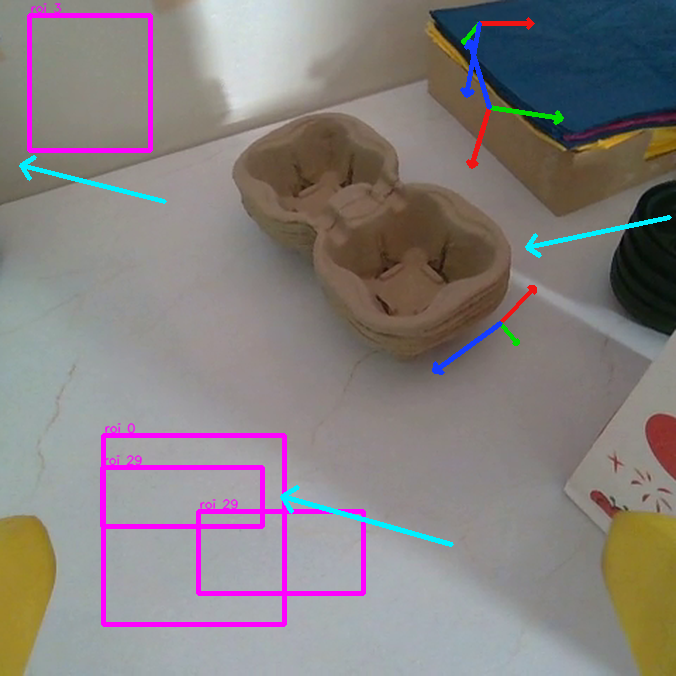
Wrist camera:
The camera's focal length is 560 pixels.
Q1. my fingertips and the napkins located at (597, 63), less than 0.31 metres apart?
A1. No

